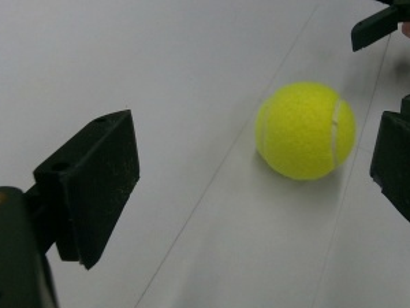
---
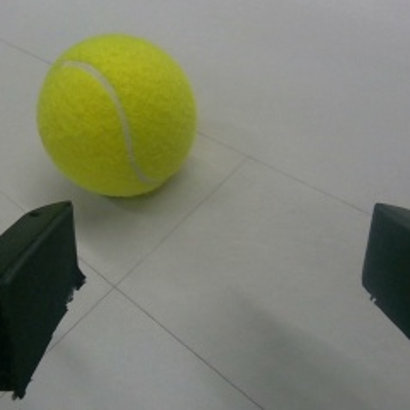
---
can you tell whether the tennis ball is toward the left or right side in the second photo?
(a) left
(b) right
a

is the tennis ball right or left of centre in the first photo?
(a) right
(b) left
a

